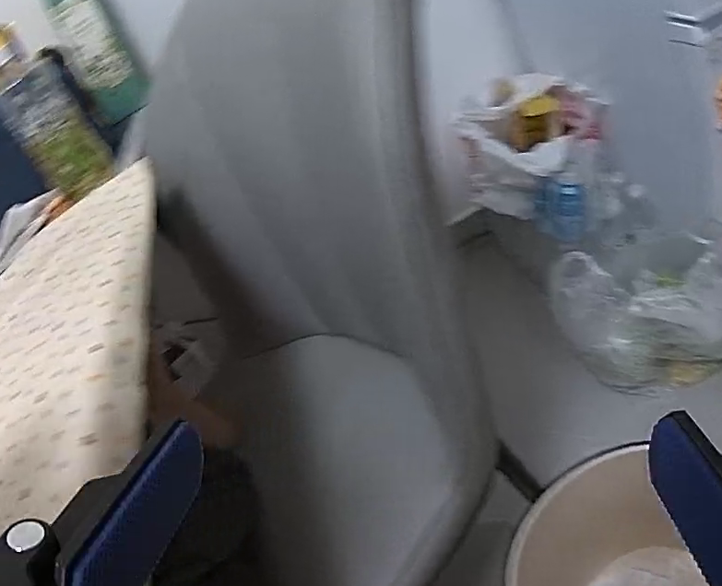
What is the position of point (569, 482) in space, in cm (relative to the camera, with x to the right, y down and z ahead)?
(18.7, 17.7, 47.6)

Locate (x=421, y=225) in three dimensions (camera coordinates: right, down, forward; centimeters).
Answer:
(4.0, -4.5, 37.4)

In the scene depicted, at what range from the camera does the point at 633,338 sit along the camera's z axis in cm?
85.7

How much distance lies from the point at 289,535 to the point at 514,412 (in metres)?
0.605

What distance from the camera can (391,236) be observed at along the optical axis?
384 millimetres

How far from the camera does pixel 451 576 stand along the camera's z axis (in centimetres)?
85.5

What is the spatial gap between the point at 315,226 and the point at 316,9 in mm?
251

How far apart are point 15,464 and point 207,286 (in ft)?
1.528

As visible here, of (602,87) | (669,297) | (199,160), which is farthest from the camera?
(602,87)

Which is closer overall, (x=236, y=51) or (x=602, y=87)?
(x=236, y=51)

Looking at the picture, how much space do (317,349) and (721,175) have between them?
69.4cm

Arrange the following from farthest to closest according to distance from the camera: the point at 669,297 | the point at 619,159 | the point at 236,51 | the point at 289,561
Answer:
the point at 619,159 > the point at 669,297 > the point at 236,51 > the point at 289,561

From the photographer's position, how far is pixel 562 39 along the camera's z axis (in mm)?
952

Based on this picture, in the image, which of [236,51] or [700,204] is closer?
[236,51]

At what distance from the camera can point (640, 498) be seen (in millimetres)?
509

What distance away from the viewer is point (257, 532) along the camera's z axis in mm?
562

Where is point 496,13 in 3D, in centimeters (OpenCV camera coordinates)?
(28.4, -60.4, 109.5)

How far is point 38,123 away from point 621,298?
87.8 centimetres

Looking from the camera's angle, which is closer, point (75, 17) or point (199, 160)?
point (199, 160)

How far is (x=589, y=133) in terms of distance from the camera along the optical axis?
100.0cm

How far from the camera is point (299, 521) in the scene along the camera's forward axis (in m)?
0.554

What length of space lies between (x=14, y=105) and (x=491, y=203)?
0.877 metres

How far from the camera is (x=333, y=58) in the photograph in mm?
436
